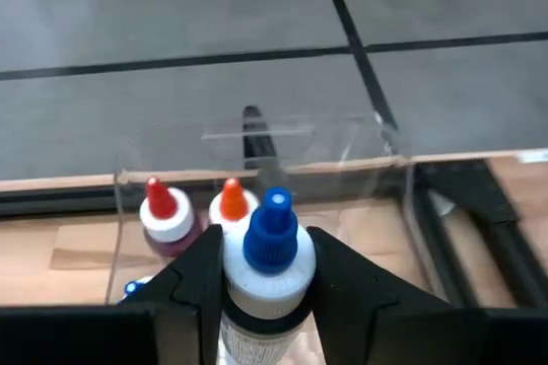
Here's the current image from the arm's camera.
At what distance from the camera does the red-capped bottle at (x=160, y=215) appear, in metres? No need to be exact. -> 0.17 m
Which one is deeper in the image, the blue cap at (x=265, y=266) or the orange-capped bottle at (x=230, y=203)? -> The orange-capped bottle
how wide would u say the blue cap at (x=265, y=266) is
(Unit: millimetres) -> 12 mm
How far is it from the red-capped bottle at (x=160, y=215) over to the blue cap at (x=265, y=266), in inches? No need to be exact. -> 4 in
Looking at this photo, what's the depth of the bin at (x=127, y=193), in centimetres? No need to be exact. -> 29 cm
